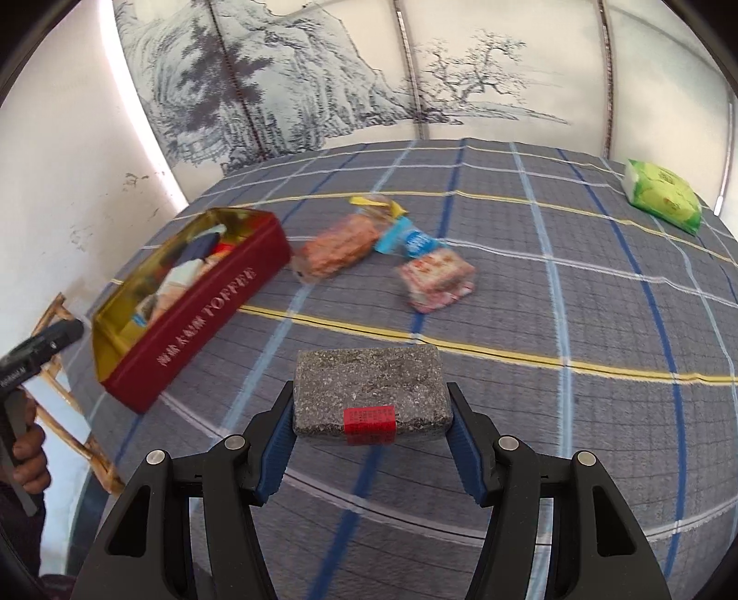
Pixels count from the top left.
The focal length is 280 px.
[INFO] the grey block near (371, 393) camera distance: 9.7cm
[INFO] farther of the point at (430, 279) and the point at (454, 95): the point at (454, 95)
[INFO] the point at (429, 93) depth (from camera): 52.6cm
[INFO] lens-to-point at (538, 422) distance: 12.9cm
